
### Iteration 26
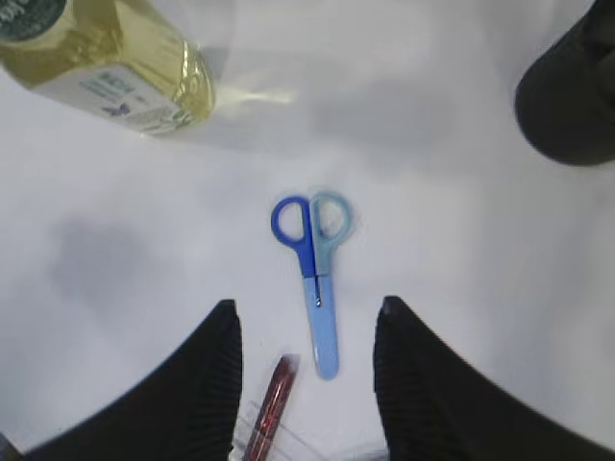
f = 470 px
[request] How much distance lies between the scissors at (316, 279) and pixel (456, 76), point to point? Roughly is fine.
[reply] 16 cm.
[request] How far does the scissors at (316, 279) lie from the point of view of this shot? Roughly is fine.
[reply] 31 cm.

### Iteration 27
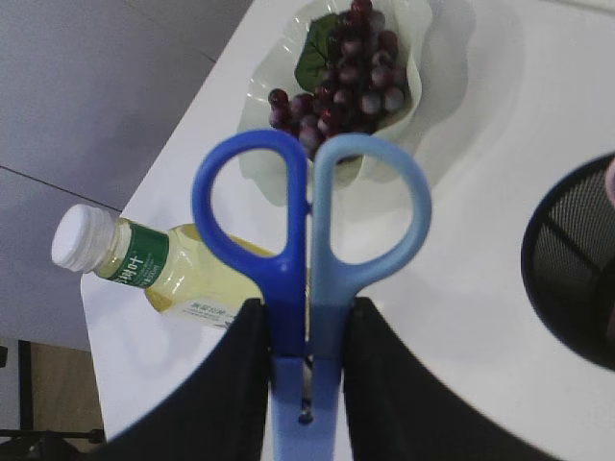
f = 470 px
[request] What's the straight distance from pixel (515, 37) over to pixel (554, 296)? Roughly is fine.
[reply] 23 cm.
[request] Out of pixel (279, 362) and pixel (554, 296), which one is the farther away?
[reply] Pixel (554, 296).
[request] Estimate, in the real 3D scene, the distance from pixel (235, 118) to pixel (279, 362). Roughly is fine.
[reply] 53 cm.
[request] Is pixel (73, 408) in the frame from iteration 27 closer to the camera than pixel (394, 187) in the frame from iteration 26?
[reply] No.

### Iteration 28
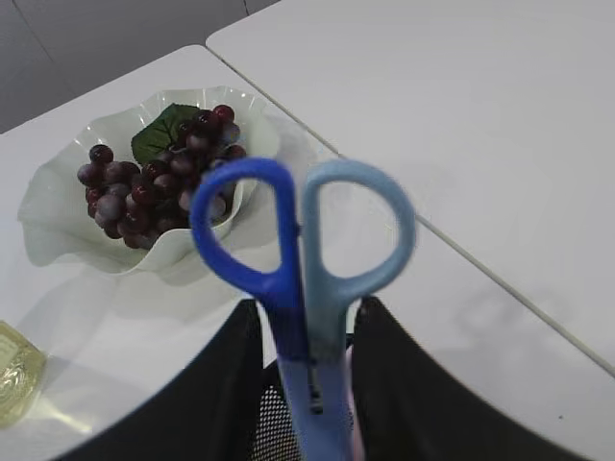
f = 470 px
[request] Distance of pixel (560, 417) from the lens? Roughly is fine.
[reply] 23 cm.

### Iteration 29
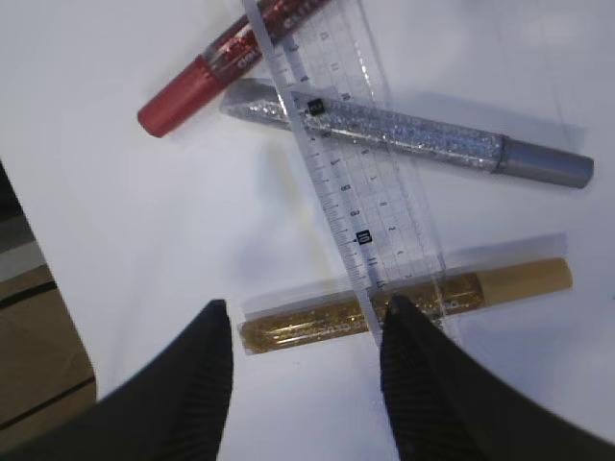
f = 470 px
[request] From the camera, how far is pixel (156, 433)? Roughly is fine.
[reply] 7 cm.
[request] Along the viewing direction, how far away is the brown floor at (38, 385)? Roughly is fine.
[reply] 117 cm.
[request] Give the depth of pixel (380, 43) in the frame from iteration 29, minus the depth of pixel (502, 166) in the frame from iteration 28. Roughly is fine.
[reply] -19 cm.
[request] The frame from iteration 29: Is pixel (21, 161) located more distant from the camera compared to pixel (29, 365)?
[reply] No.
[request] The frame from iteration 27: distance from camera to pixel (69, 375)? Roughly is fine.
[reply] 224 cm.
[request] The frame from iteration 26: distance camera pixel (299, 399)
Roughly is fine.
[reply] 31 cm.
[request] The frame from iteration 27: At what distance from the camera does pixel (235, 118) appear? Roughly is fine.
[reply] 61 cm.
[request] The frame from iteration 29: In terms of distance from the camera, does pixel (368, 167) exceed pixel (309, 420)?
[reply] No.
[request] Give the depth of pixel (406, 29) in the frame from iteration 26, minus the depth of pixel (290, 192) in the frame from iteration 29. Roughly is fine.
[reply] 13 cm.
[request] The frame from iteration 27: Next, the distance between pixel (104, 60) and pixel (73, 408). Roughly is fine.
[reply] 176 cm.
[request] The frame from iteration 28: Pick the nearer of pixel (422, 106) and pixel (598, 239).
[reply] Pixel (598, 239).
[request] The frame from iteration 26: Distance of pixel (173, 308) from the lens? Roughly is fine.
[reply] 33 cm.
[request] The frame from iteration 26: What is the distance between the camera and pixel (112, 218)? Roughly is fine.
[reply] 34 cm.
